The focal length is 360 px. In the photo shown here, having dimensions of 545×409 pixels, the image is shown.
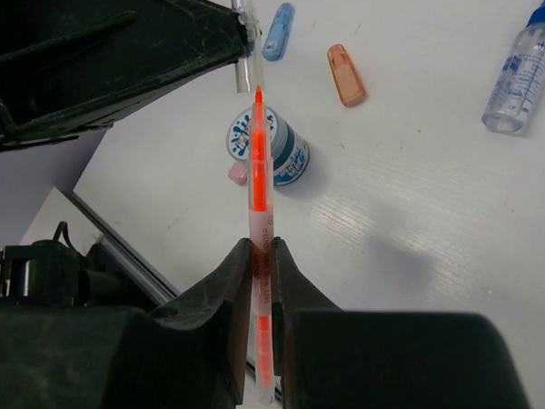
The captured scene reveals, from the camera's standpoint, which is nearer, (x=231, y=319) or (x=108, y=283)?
(x=231, y=319)

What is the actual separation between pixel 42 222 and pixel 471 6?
704 millimetres

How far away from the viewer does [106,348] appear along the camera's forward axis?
0.032 meters

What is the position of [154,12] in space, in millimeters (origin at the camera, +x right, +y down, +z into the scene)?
(-37, -61, 113)

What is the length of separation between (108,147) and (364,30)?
0.442m

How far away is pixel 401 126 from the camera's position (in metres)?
0.351

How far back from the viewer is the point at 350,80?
38.3cm

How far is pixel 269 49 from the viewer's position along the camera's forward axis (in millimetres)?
460

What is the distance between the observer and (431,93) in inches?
13.66

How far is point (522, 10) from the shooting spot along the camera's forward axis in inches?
12.84

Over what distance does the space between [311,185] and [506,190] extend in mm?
178

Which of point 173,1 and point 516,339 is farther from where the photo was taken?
point 516,339

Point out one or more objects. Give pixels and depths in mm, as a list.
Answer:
- thin orange pen (260, 161): 141 mm

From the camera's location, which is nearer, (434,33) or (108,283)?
(434,33)

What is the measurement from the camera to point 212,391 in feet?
0.205

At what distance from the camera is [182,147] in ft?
1.662

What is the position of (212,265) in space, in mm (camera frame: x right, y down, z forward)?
(-70, 71, 417)

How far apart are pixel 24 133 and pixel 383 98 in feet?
1.096
